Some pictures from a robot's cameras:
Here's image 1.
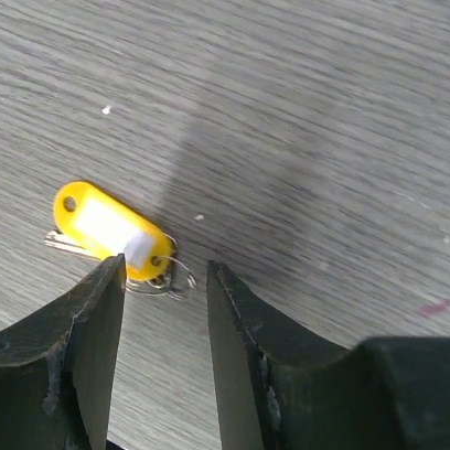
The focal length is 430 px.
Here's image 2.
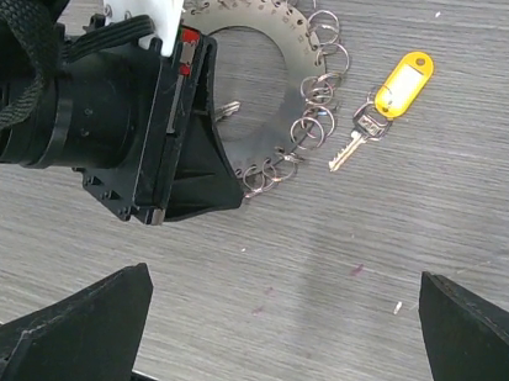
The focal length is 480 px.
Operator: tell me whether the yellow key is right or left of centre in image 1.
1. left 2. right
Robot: 1.
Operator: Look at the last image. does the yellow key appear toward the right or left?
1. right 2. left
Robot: 1.
